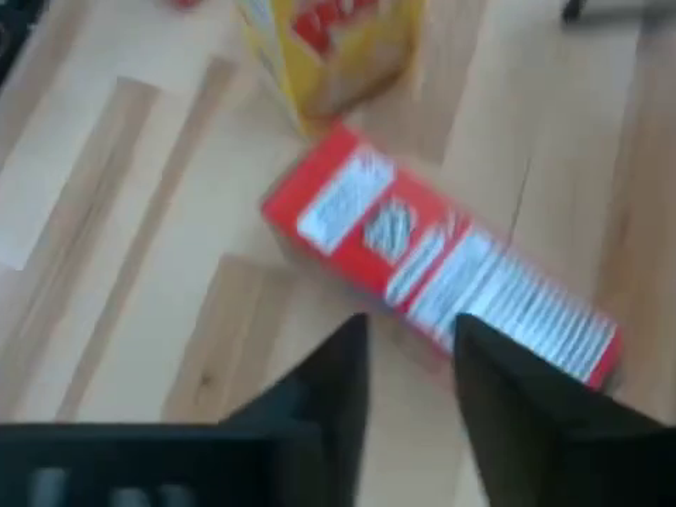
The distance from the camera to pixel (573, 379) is 69 millimeters.
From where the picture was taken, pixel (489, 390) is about 78 millimeters away.
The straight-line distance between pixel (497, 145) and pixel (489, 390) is 184 millimeters.
